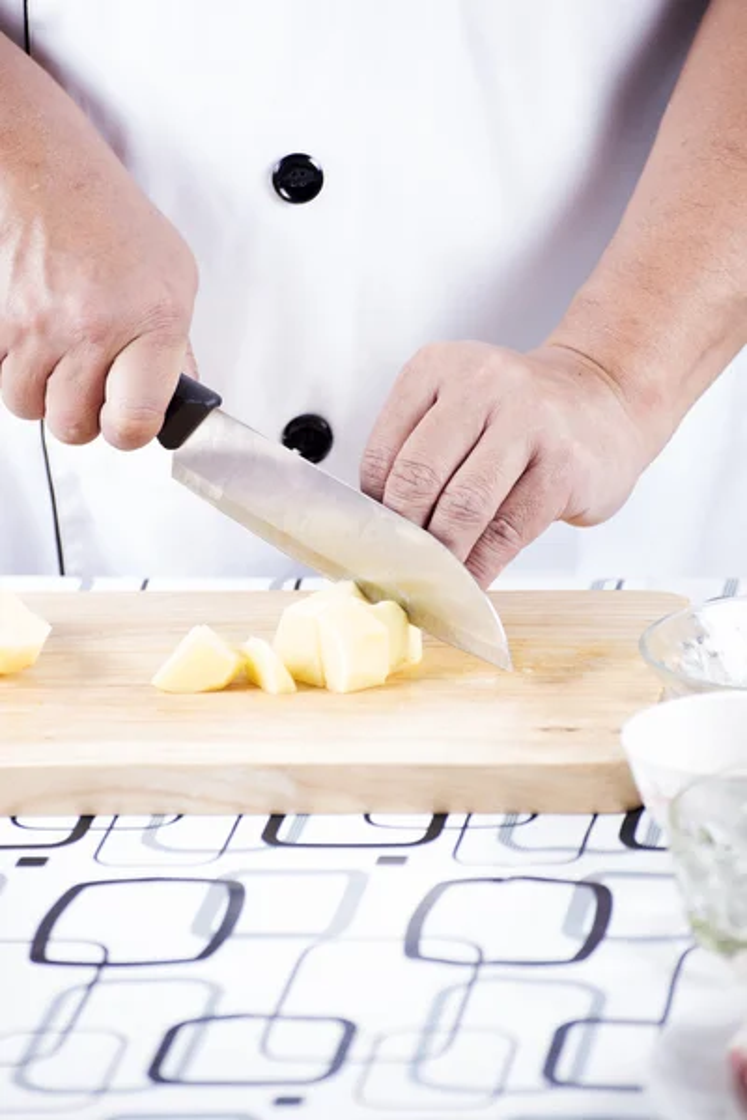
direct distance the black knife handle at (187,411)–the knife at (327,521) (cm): 7.2
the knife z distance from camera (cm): 90.6
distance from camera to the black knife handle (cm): 89.4
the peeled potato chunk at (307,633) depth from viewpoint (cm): 87.1
